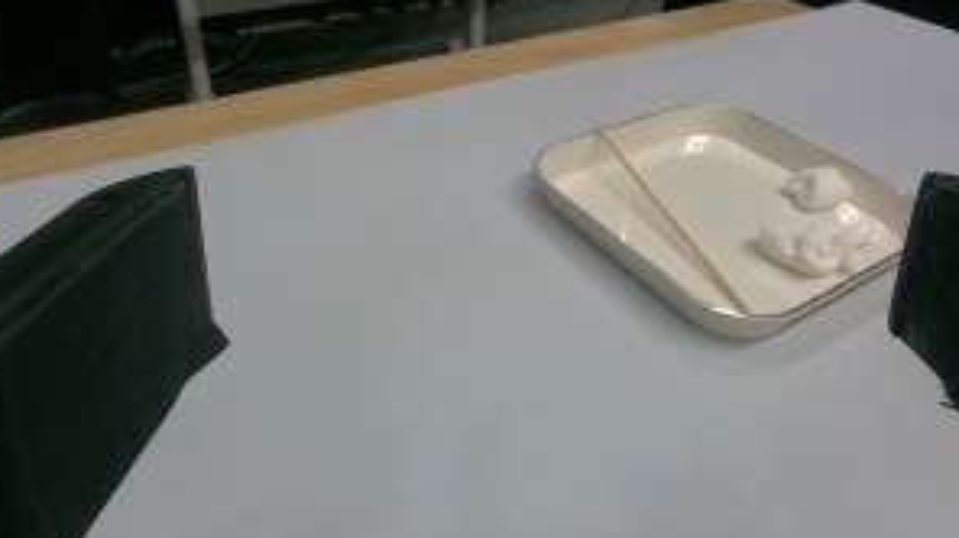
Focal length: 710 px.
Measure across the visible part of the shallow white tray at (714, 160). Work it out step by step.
True size ≈ 15.2 cm
Edges: (568, 141), (852, 283)
Apparent size = √((852 - 568)² + (283 - 141)²) = 318 px
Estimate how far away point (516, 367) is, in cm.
26.5
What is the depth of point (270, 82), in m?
1.875
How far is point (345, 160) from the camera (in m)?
0.390
